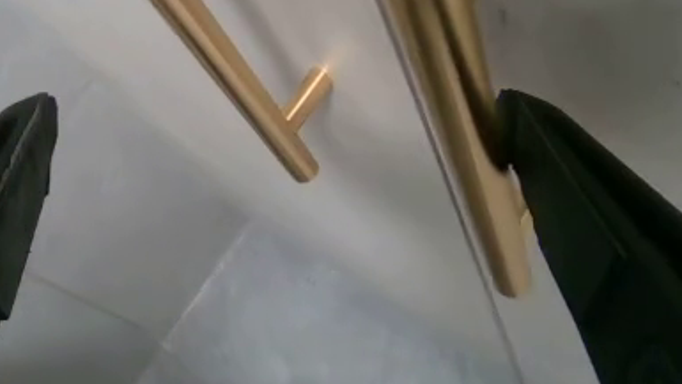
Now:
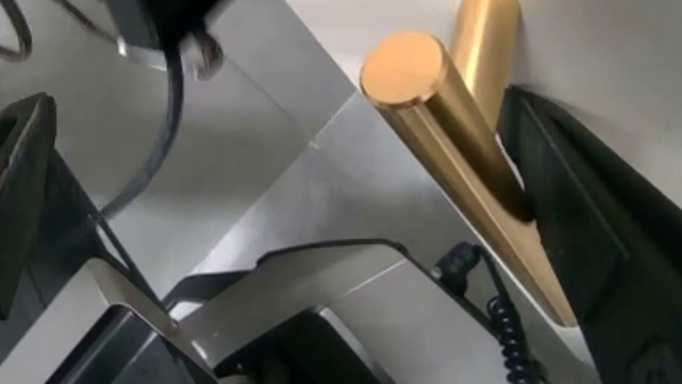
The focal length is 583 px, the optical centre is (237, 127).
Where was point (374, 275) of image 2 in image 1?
out of view
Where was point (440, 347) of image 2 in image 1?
out of view
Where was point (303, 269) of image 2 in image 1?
out of view
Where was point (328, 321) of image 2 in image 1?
out of view
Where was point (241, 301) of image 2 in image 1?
out of view
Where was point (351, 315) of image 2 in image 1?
out of view
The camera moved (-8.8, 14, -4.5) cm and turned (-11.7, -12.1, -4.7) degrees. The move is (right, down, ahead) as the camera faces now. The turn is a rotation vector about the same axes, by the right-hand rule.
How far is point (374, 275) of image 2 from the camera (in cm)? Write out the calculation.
Match in image 1: out of view, so can't triangulate
Depth by eye: about 73.7 cm
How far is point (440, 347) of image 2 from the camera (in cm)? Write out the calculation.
Match in image 1: out of view, so can't triangulate
Depth by eye: about 66.7 cm
